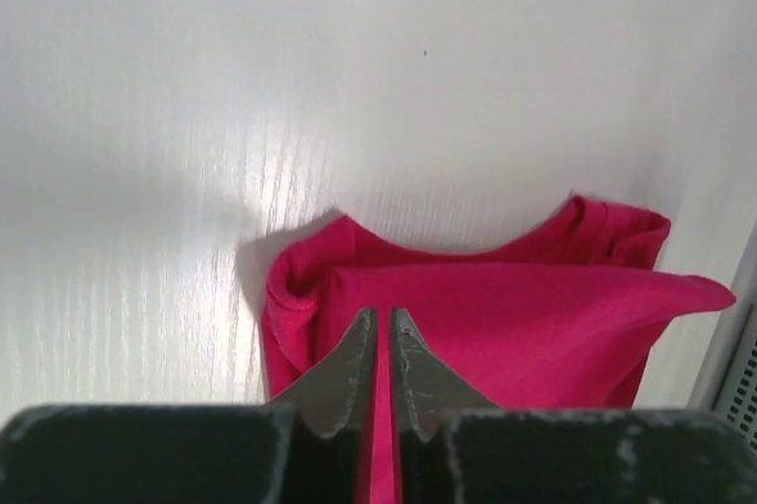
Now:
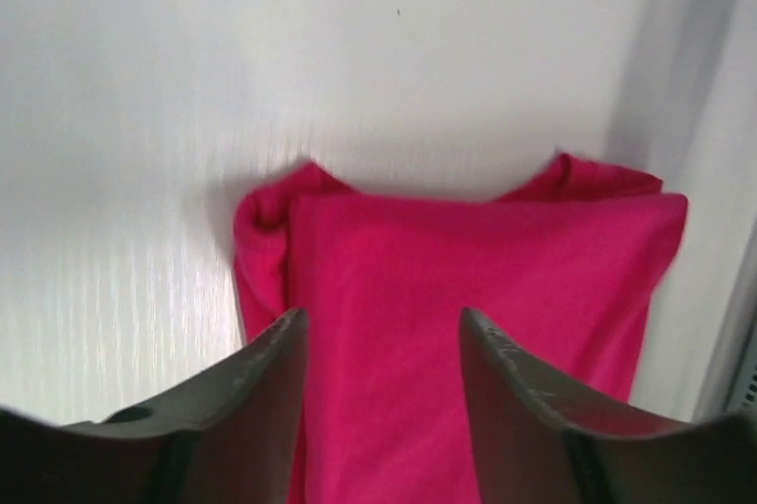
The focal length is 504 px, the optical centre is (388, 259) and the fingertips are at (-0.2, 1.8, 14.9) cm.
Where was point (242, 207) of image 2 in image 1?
[274, 265]
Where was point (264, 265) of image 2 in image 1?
[294, 325]
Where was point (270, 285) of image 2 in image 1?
[299, 345]
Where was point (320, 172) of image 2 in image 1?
[354, 226]
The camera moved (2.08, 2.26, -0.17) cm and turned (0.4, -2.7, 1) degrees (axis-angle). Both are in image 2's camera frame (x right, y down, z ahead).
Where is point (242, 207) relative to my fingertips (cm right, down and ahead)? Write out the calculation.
In image 1: (274, 265)
Lens distortion: small
With the camera's turn undone = (274, 265) rotated by (-0.4, 2.7, -1) degrees = (299, 270)
Shift in y = 270 - 207 = 63 px
Pixels from centre = 270 - 259 = 11 px
Depth = (focal length * move down - pixels from centre * move ahead) / shift = (504 * 2.26 - 11 * (-0.17)) / 63 = (1139.04 - (-1.87)) / 63 = 1140.91 / 63 = 18.1 cm
Right of the camera = (x - centre x) * depth / focal length = (242 - 388) * 18.1 / 504 = -5.2 cm
Down from the camera = (y - centre y) * depth / focal length = (207 - 259) * 18.1 / 504 = -1.9 cm
From the fingertips = (right, down, depth) - fingertips = (-5.2, -1.9, 18.1) - (-0.2, 1.8, 14.9) = (-5.0, -3.7, 3.2) cm
Between the fingers? no
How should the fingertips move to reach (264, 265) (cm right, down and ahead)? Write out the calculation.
In image 1: (294, 325)
Lens distortion: small
With the camera's turn undone = (294, 325) rotated by (-0.4, 2.7, -1) degrees = (319, 329)
Shift in y = 329 - 265 = 64 px
Pixels from centre = 329 - 259 = 70 px
Depth = (focal length * move down - pixels from centre * move ahead) / shift = (504 * 2.26 - 70 * (-0.17)) / 64 = (1139.04 - (-11.9)) / 64 = 1150.94 / 64 = 18.0 cm
Right of the camera = (x - centre x) * depth / focal length = (264 - 388) * 18.0 / 504 = -4.4 cm
Down from the camera = (y - centre y) * depth / focal length = (265 - 259) * 18.0 / 504 = 0.2 cm
From the fingertips = (right, down, depth) - fingertips = (-4.4, 0.2, 18.0) - (-0.2, 1.8, 14.9) = (-4.2, -1.6, 3.1) cm
Between the fingers? no
